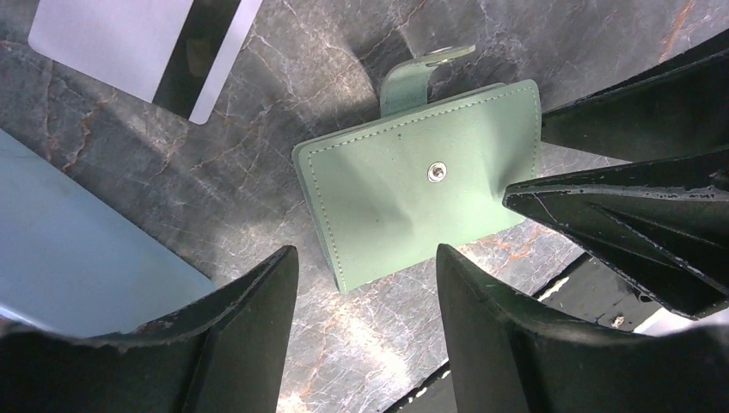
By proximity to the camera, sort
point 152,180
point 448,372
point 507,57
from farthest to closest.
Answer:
point 448,372 → point 507,57 → point 152,180

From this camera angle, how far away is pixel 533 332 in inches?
2.59

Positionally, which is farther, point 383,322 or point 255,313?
point 383,322

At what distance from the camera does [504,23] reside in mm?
162

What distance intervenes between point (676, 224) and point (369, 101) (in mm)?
119

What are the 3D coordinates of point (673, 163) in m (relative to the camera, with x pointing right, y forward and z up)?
(0.093, 0.113, 0.014)

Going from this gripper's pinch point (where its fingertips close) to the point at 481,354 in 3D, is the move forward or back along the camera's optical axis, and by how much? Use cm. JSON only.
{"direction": "back", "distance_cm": 5.9}

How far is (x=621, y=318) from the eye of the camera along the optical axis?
11.34 inches

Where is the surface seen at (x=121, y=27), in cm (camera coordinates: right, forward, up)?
(-8.0, 11.8, 5.8)

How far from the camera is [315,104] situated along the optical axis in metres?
0.149

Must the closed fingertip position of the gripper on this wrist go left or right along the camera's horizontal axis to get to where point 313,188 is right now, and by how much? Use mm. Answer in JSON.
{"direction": "left", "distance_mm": 20}

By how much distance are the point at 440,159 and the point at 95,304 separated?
0.416 ft

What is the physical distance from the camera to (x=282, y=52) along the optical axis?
137mm

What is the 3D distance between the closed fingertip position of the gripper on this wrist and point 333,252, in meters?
0.017

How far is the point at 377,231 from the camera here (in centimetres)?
16.3

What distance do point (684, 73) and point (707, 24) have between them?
0.113 m

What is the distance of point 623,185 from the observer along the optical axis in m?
0.122

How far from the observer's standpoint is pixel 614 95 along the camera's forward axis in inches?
5.94

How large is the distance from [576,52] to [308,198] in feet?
0.490

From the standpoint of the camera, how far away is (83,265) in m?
0.106

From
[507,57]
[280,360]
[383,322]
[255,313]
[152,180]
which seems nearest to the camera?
[255,313]

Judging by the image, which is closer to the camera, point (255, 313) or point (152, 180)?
point (255, 313)

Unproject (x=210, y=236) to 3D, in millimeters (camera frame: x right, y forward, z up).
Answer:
(-68, 157, -12)

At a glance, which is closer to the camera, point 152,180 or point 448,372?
point 152,180

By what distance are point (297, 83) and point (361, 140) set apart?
1.33 inches

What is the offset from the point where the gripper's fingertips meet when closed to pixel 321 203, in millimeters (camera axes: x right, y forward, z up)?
(-17, -3, 20)

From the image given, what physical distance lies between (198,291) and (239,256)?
2.3 cm
